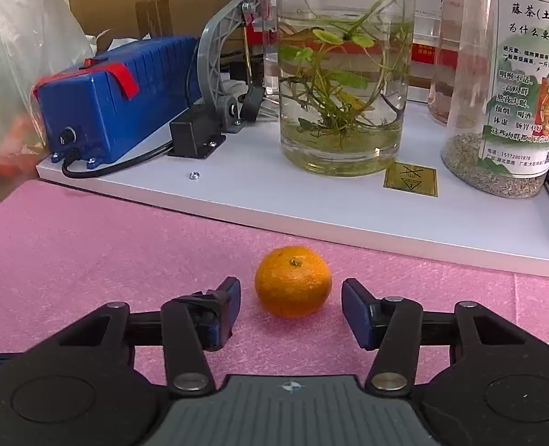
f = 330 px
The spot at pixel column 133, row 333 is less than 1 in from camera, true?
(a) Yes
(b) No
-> b
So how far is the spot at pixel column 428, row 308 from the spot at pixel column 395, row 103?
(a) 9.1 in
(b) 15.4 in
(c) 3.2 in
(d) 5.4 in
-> d
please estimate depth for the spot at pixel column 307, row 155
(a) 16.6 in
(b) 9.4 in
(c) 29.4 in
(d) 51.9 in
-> b
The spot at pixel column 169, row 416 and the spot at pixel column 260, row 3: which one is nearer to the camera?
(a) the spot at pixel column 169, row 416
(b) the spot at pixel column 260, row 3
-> a
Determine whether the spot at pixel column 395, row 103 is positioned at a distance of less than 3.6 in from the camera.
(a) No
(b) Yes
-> a
